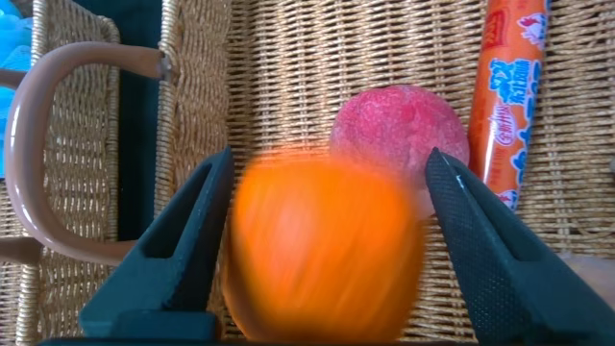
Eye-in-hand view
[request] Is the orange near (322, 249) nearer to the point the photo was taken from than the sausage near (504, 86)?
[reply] Yes.
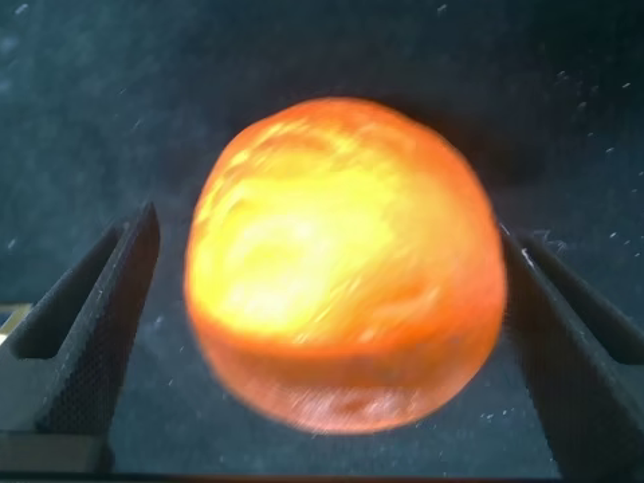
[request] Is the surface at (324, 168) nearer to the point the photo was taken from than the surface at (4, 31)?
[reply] Yes.
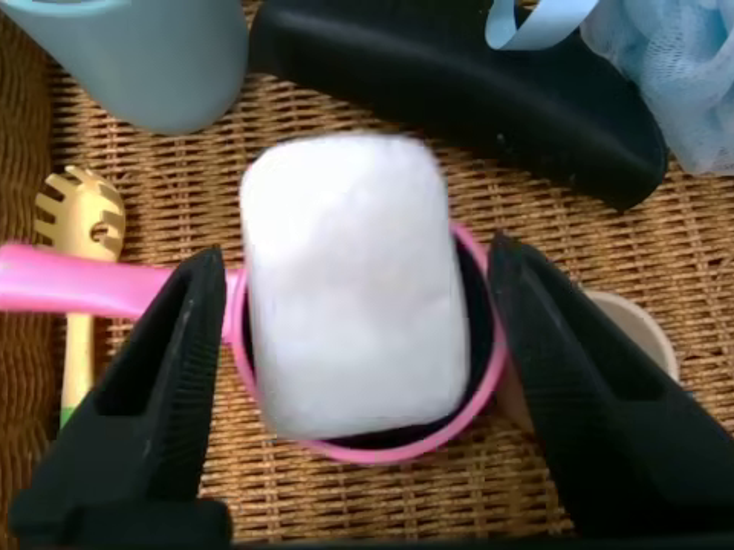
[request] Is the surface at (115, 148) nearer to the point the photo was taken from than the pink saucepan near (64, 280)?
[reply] No.
